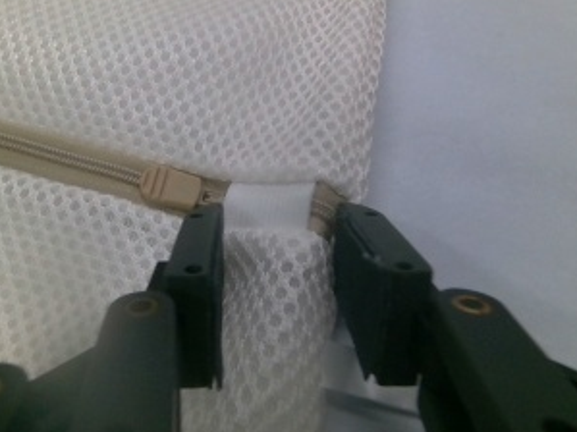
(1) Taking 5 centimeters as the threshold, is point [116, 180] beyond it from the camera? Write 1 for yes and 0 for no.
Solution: 1
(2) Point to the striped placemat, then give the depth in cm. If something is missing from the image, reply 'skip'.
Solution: skip
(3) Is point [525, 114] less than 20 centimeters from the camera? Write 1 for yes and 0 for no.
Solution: 1
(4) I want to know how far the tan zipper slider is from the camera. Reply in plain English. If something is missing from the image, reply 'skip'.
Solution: That's 10.7 centimeters.
